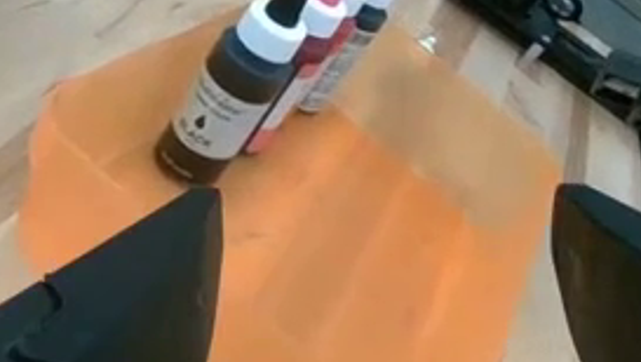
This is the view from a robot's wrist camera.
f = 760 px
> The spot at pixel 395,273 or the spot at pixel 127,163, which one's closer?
the spot at pixel 127,163
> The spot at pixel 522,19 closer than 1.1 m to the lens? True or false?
true
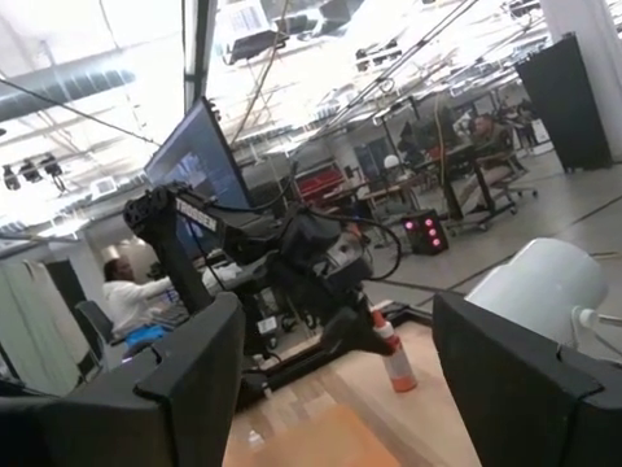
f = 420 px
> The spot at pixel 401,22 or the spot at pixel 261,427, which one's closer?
the spot at pixel 261,427
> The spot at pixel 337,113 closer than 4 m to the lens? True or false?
false
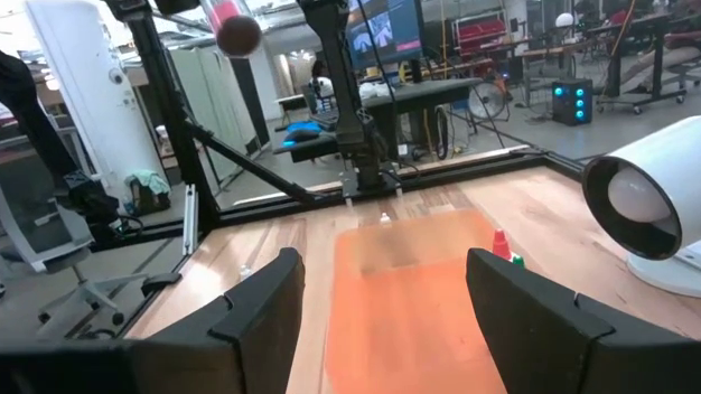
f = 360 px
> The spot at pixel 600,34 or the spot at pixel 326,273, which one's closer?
the spot at pixel 326,273
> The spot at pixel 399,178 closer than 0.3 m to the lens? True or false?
false
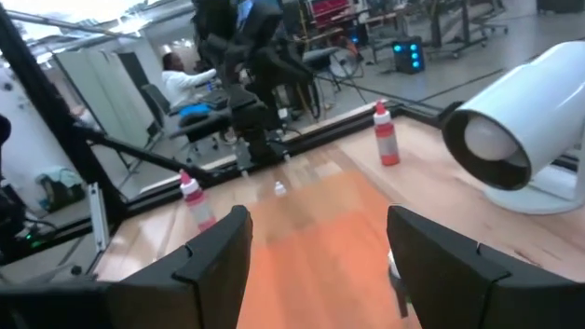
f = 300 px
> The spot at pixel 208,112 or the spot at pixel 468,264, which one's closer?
the spot at pixel 468,264
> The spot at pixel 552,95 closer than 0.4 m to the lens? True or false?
true
